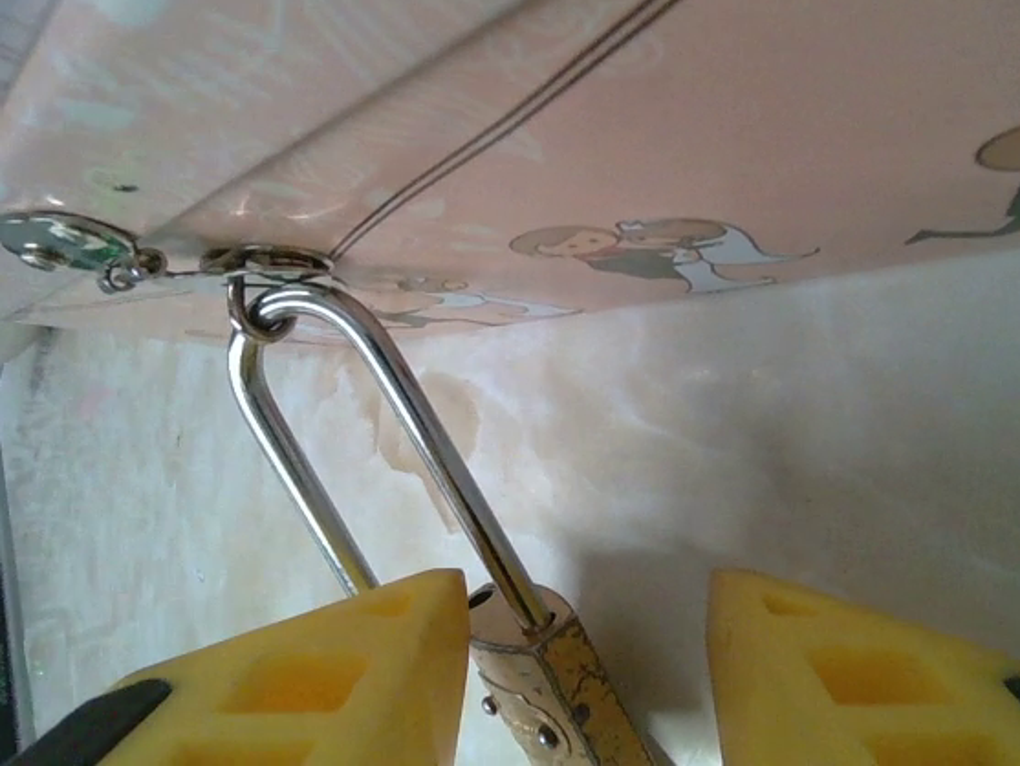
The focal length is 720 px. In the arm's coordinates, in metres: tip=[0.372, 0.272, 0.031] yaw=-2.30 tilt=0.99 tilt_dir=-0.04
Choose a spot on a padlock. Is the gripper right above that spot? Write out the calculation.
Padlock: pixel (546, 702)
Where the gripper would land: (679, 594)
Offset right in the image ≈ -0.006 m
Offset up in the image ≈ -0.012 m
Image right, in the arm's axes = (cos(yaw), sin(yaw)) = (cos(-2.30), sin(-2.30)) = (-0.666, -0.746)
Image up, in the arm's axes = (-sin(yaw), cos(yaw)) = (0.746, -0.666)
Move = offset right × image right + offset up × image up = -0.006 × (-0.666, -0.746) + (-0.012) × (0.746, -0.666) = (-0.005, 0.012) m
Goal = tip + move = (0.372, 0.272) + (-0.005, 0.012) = (0.367, 0.284) m
Length of the move = √((-0.005)² + 0.012²) = 0.013 m
Lined up (within 0.02 m)? 0.013 < 0.02, so yes
